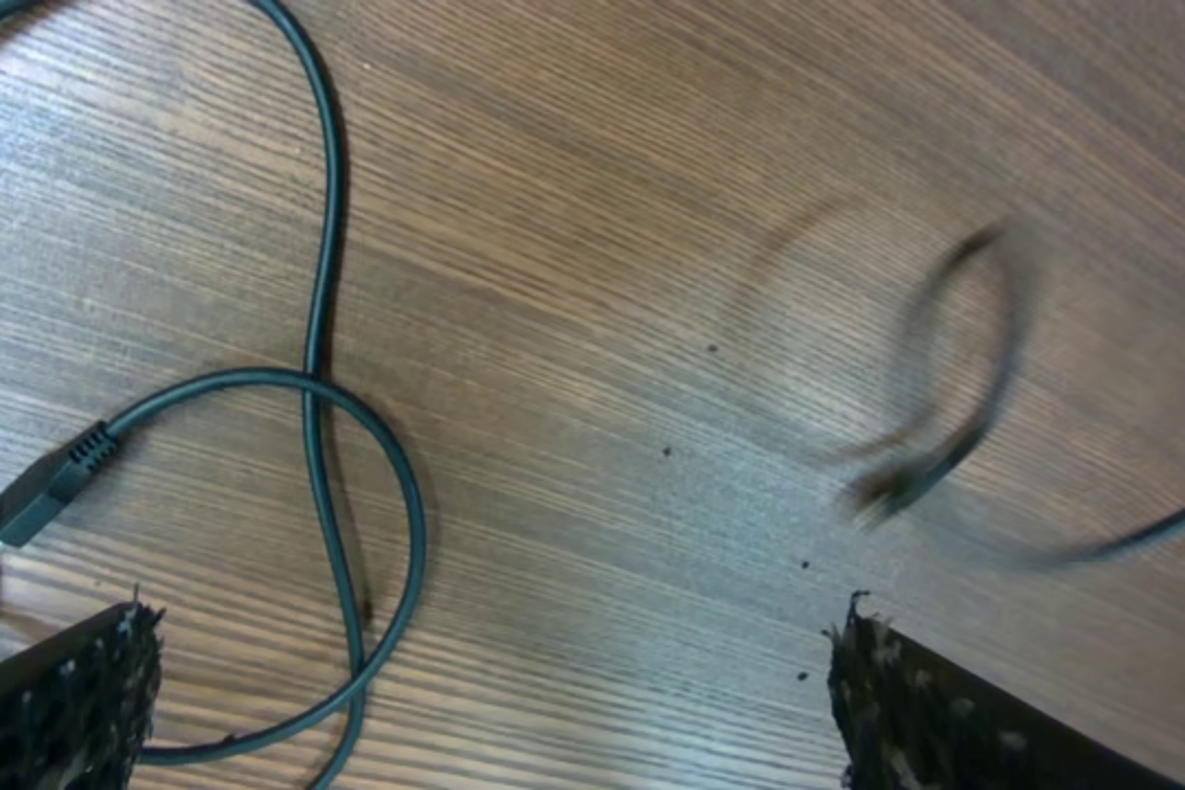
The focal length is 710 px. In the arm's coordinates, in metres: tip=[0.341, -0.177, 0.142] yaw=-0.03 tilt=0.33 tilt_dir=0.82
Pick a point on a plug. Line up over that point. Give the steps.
Plug: at (44, 490)
Where the gripper would land: (402, 402)
Gap right in the picture: about -0.107 m
Gap up in the picture: about -0.019 m
Picture right, in the arm's axes = (cos(yaw), sin(yaw)) = (cos(-0.03), sin(-0.03)) = (1.000, -0.030)
Picture up, in the arm's axes = (-sin(yaw), cos(yaw)) = (0.030, 1.000)
Move = gap right * picture right + gap up * picture up = -0.107 * (1.000, -0.030) + (-0.019) * (0.030, 1.000) = (-0.108, -0.016) m
Target = tip + move = (0.341, -0.177) + (-0.108, -0.016) = (0.233, -0.193) m
Length of the move = sqrt((-0.108)^2 + (-0.016)^2) = 0.109 m
Lined up already (within 0.02 m)? 0.109 >= 0.02, so no
